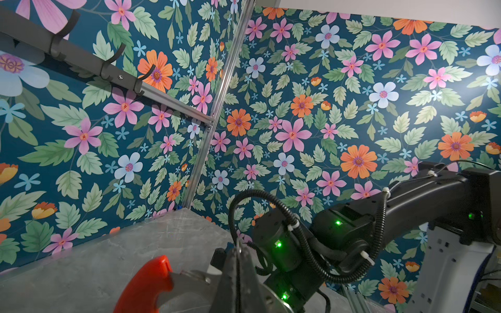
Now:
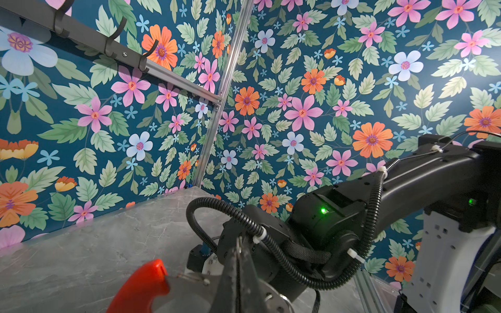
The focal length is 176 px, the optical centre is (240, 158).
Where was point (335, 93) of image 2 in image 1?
[322, 117]
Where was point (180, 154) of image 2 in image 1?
[170, 175]
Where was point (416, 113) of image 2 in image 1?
[395, 137]
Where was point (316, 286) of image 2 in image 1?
moved
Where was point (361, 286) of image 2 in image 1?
[356, 309]
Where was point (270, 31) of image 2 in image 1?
[260, 59]
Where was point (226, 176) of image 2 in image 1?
[217, 196]
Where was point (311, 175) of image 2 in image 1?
[302, 196]
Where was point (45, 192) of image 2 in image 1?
[19, 221]
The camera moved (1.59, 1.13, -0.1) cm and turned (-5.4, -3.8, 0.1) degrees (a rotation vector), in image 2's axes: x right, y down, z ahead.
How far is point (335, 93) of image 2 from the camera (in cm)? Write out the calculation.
Match in image 1: (322, 117)
Lens distortion: small
With the camera's turn undone = (322, 117) rotated by (5.4, 3.8, -0.1) degrees = (339, 97)
Shift in x = 339 - 335 = 4 px, too small to triangulate
Estimated depth ≈ 66.1 cm
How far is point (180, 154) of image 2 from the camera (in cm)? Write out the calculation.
Match in image 1: (170, 175)
Lens distortion: small
With the camera's turn undone = (170, 175) rotated by (5.4, 3.8, -0.1) degrees = (183, 158)
Shift in y = 158 - 154 = 4 px, too small to triangulate
Estimated depth ≈ 72.3 cm
